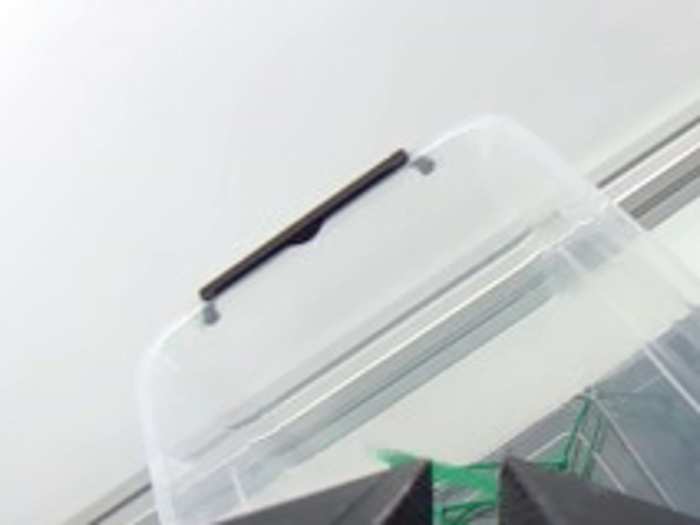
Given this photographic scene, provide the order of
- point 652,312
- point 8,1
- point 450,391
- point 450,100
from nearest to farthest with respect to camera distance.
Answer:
point 652,312
point 8,1
point 450,100
point 450,391

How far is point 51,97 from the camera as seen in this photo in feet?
1.169

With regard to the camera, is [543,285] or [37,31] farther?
[543,285]

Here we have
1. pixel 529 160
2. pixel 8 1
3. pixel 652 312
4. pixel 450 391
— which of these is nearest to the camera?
pixel 652 312

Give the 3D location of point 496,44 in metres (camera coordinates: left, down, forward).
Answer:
(-0.082, -0.126, 0.414)

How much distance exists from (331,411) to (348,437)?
25mm

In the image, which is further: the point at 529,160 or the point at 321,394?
the point at 321,394

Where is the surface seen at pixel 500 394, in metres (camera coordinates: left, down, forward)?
(-0.089, 0.080, 0.439)

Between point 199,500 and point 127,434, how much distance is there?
0.800 feet

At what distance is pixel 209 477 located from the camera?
0.955ft

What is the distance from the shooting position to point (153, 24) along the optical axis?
35.2 centimetres

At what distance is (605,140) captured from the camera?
47.4 centimetres

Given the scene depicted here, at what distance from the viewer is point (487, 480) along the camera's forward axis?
376mm

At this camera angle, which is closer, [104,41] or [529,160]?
[529,160]

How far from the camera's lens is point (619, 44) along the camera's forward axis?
43.6cm

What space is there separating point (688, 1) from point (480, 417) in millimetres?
299

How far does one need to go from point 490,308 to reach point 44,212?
0.275 meters

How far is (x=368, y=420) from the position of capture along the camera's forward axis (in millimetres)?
472

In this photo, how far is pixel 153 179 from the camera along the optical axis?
400 mm

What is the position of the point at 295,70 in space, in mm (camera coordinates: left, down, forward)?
(31, -101, 389)

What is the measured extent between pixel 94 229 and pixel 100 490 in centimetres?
21.6

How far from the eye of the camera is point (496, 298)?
0.465m

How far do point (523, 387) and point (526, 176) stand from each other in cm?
19.4
